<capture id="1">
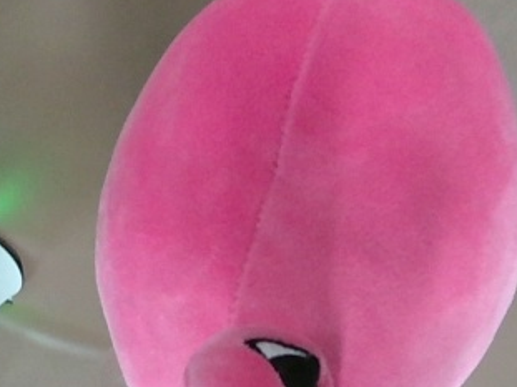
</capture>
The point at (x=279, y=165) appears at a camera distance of 18.3 cm.
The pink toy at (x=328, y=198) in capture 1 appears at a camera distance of 18.0 cm.
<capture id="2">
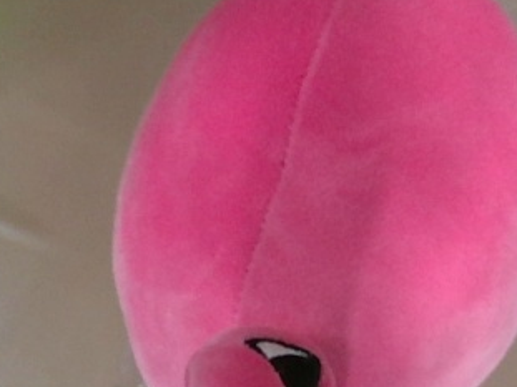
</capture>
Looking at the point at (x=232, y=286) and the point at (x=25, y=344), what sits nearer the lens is the point at (x=232, y=286).
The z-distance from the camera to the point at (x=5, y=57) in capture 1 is 71.3 cm.
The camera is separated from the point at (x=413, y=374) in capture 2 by 15.8 cm.
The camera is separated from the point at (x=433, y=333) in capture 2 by 16.0 cm.
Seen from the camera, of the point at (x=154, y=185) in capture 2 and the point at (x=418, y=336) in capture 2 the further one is the point at (x=154, y=185) in capture 2.
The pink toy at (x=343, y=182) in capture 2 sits 16.7 cm from the camera.
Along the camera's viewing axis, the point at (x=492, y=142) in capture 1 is 18.8 cm out.
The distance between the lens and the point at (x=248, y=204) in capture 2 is 17.0 cm.
